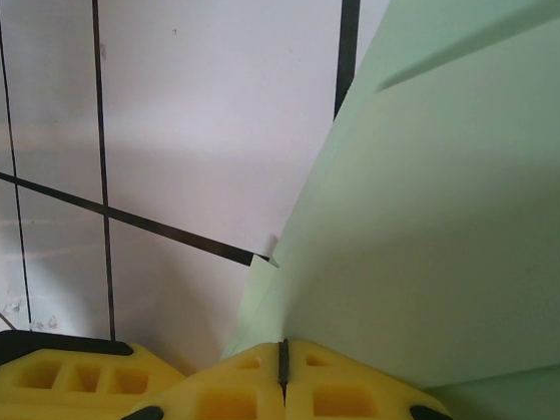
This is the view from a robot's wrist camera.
| depth reading for point (274, 62) (mm) | 88 |
| camera-to-point (326, 377) distance (mm) | 72 |
| farther one between point (257, 393) and point (38, 212) | point (38, 212) |
| point (173, 417) depth estimate (mm) | 60 |
| camera range to point (368, 355) (mm) | 79 |
